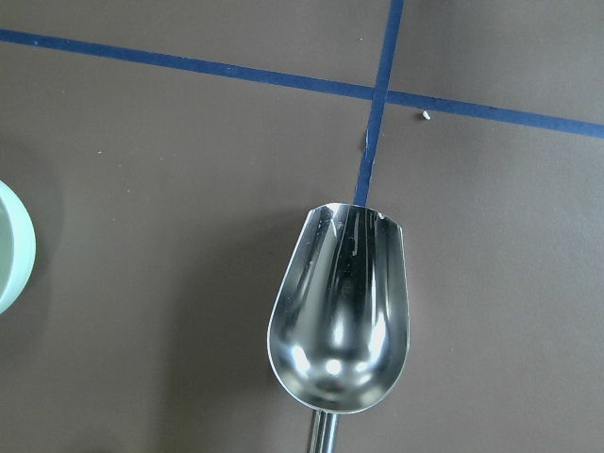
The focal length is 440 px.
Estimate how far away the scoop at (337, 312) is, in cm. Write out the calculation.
Actual size ≈ 14.9 cm
Opposite edges: (337, 204), (337, 414)
Size in the image = 414 - 204 = 210 px
Depth = focal length * actual size / size in the image = 440 * 14.9 / 210 = 31.2 cm
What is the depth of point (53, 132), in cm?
35.6
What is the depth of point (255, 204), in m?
0.345
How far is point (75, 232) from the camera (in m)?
0.352
